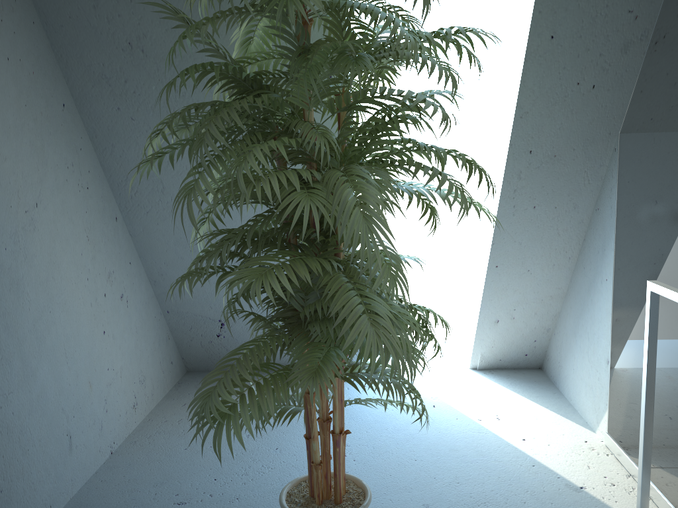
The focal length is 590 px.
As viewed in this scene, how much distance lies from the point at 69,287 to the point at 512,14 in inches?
82.0

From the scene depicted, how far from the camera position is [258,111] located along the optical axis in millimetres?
1593

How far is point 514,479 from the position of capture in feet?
7.71

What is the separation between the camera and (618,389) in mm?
2478

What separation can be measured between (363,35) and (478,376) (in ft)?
7.72

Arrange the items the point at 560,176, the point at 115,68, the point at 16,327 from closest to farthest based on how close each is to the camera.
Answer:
the point at 16,327, the point at 115,68, the point at 560,176

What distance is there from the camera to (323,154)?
1.41 meters

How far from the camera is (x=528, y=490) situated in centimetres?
227

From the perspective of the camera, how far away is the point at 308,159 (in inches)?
61.5

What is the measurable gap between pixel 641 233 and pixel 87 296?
2.23 metres

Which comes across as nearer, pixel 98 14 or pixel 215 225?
pixel 215 225

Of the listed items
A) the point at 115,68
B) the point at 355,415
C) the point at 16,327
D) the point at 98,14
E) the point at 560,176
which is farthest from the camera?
the point at 355,415

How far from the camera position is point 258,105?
154cm

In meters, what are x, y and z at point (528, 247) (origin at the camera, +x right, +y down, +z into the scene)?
(0.94, -0.03, 2.90)

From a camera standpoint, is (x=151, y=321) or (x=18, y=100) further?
(x=151, y=321)

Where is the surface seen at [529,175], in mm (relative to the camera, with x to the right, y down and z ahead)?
(838, -346, 2586)

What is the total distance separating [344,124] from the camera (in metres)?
1.54

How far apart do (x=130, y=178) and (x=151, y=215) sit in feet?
0.74

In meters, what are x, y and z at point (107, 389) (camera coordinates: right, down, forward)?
(-1.04, 0.61, 2.63)

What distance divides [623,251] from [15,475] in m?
2.40

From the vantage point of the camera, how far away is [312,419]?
1.71 metres

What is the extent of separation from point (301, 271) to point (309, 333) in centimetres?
41

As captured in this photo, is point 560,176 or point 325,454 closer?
point 325,454
